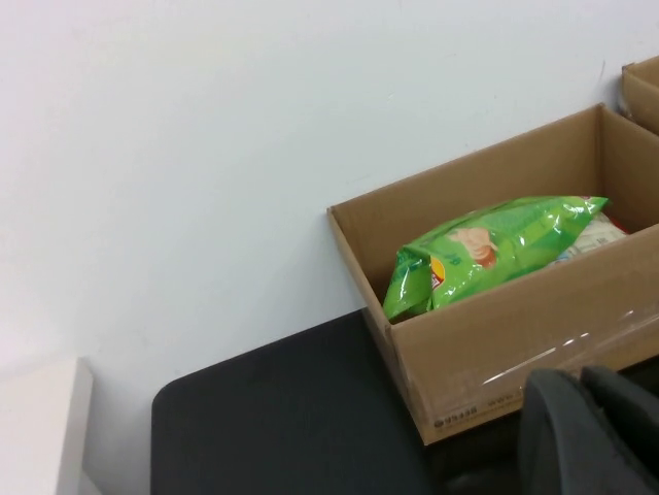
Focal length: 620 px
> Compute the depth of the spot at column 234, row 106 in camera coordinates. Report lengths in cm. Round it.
57 centimetres
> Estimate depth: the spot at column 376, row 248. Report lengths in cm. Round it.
69 centimetres
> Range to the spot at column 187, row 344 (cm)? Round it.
72 centimetres
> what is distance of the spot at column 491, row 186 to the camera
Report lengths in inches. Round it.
27 inches
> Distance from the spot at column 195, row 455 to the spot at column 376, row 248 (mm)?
290 millimetres
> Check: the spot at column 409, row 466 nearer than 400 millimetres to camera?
no
